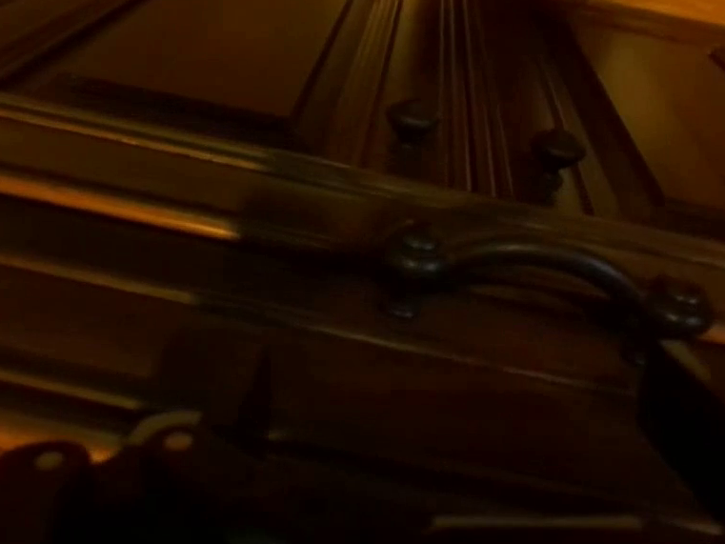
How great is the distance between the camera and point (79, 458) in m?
0.103

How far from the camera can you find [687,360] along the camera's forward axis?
5.88 inches

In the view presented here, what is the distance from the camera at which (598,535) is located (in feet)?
0.316

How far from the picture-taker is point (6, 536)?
8.7 centimetres

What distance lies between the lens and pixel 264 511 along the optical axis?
9.0 cm

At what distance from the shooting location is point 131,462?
0.112 metres

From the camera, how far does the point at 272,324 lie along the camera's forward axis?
0.630ft

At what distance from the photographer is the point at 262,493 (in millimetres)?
93
